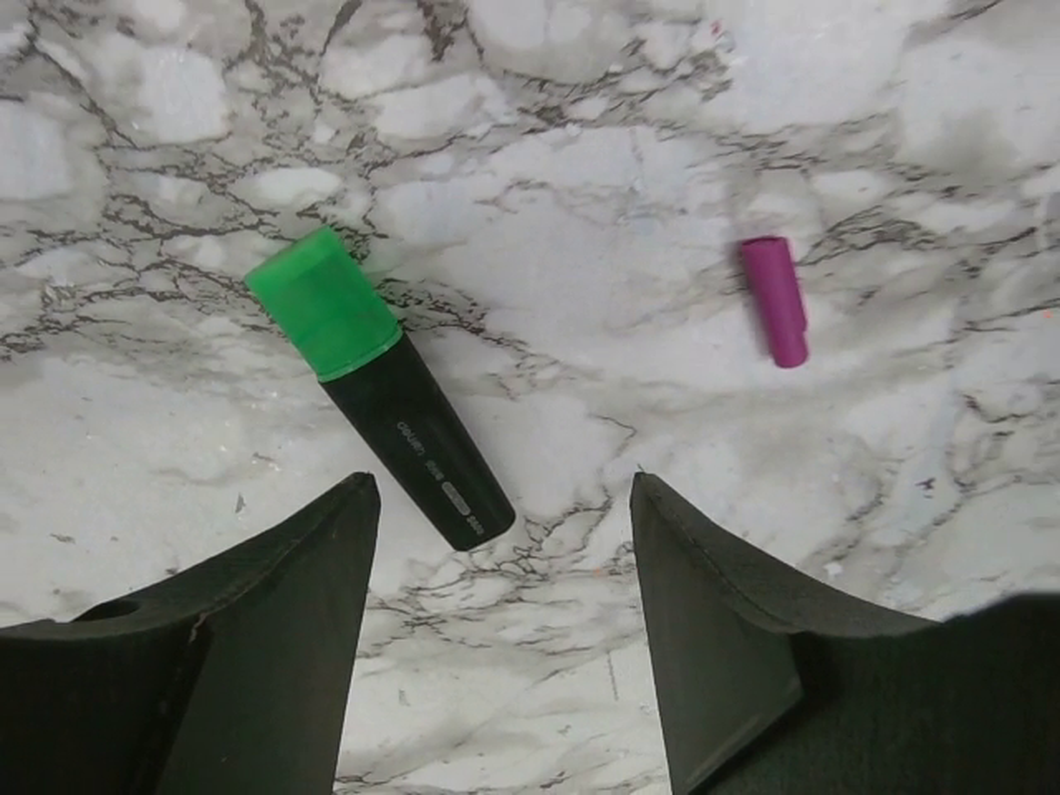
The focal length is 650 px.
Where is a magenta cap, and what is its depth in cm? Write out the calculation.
Position in the image: (767, 255)
Edge pixels: (758, 307), (801, 296)
Span in pixels = √((801 - 758)² + (307 - 296)²) = 44 px
Physical span ≈ 1.3 cm
Distance from the camera = focal length × physical span / span in pixels = 650 × 1.3 / 44 = 19.2 cm
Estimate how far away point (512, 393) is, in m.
0.200
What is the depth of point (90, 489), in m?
0.196
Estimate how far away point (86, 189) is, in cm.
16.1
